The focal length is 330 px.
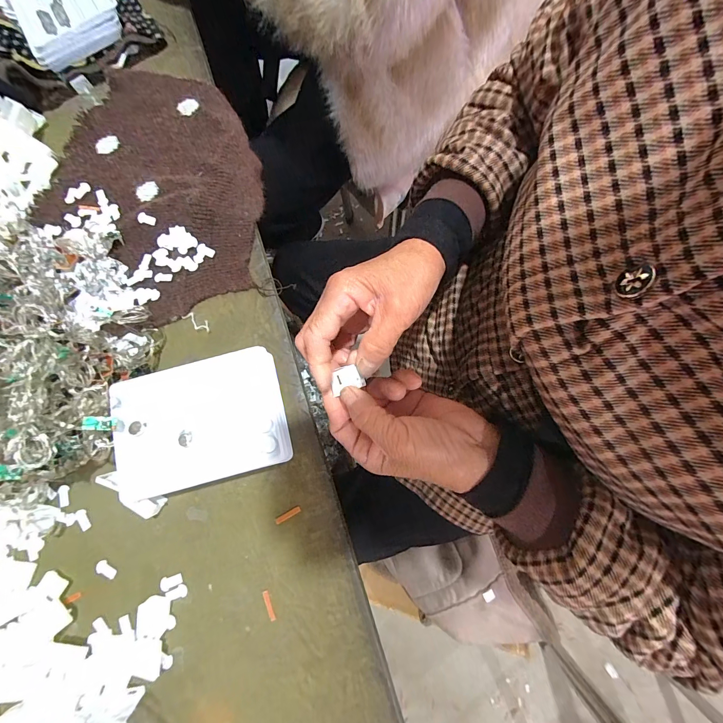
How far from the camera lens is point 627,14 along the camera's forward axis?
16.1 cm

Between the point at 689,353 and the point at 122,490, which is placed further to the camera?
the point at 122,490

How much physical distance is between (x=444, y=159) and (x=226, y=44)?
1.832 feet

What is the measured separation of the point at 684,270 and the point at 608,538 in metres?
0.171

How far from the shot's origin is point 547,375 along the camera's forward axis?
193 mm

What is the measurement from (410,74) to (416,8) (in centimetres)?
10.7

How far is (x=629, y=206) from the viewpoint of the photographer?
16.5 centimetres

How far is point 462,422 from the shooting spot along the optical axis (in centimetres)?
24.5

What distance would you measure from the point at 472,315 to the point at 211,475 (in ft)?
0.856

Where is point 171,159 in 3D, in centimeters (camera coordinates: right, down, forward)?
(-19.5, -20.6, 33.4)

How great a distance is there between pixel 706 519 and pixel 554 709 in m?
1.073

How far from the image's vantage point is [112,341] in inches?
11.91

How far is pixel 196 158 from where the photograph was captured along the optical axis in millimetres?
330

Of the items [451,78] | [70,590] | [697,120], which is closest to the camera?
[697,120]

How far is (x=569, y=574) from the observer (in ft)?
0.693

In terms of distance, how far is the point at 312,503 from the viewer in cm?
26.9

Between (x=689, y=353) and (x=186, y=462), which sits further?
(x=186, y=462)

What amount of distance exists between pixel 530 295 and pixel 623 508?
161 millimetres

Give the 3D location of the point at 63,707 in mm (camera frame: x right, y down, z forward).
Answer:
(-217, 252, 237)

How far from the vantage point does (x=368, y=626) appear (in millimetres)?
250

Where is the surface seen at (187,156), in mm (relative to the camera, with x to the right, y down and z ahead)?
(-178, -209, 332)

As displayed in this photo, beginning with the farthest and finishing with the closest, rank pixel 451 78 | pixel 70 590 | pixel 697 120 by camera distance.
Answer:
pixel 451 78 → pixel 70 590 → pixel 697 120

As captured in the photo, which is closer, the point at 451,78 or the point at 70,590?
the point at 70,590
